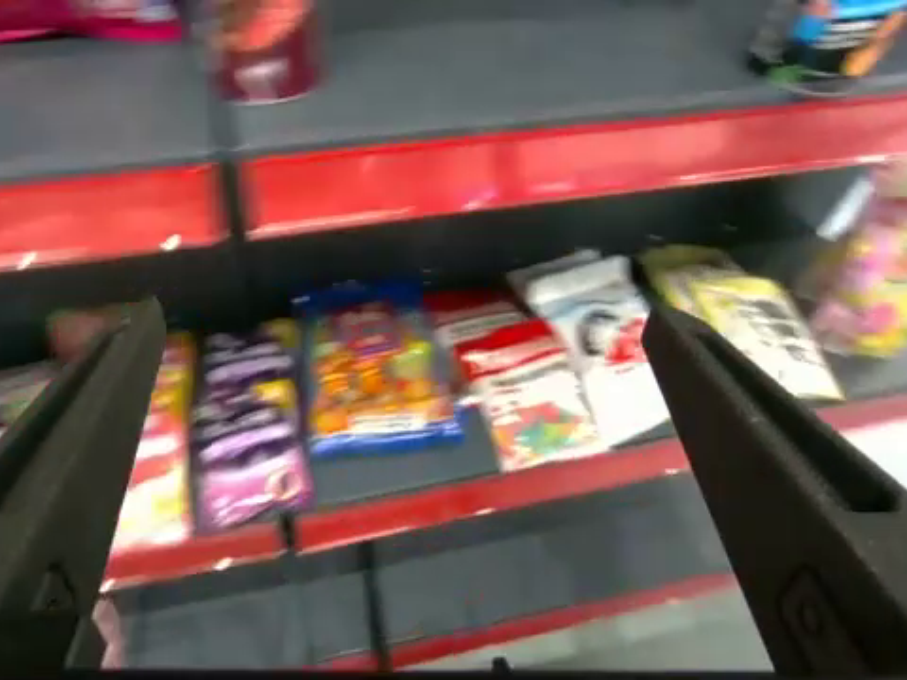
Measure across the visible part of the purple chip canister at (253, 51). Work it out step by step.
Physical size ≈ 5.7 cm
Endpoints: (214, 51), (316, 51)
Size in pixels = 316 - 214 = 102 px
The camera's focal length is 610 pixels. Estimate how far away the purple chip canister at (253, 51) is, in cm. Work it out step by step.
Distance = focal length · physical size / size in pixels = 610 · 5.7 / 102 = 34.1 cm
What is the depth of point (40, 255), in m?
0.307
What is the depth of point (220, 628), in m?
0.930
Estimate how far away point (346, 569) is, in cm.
98.8
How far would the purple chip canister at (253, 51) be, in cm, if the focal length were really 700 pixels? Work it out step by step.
Distance = focal length · physical size / size in pixels = 700 · 5.7 / 102 = 39.1 cm
